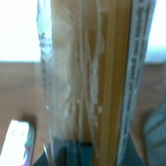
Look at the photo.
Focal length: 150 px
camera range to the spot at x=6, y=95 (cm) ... 53.3
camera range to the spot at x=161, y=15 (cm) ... 41.6
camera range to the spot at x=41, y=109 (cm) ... 50.2
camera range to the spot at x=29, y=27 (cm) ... 46.4
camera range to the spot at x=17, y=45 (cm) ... 53.3
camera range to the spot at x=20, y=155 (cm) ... 36.4
